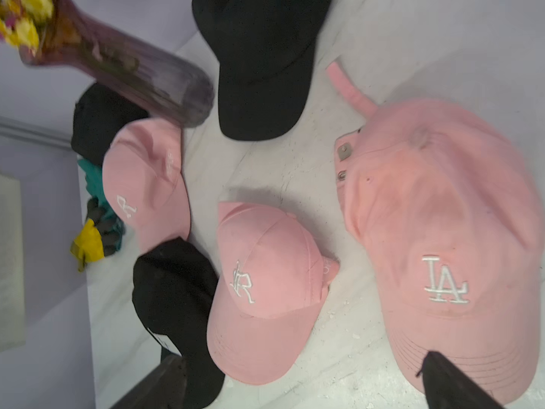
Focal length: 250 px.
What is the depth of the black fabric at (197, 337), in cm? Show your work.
Real size ≈ 24.1 cm
Edge pixels: (154, 248), (221, 387)
Apparent size = √((221 − 154)² + (387 − 248)²) = 154 px
Distance from the camera = focal length × real size / apparent size = 250 × 24.1 / 154 = 39.1 cm
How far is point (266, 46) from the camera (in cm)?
33.0
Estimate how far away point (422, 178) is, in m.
0.205
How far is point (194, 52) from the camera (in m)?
0.486
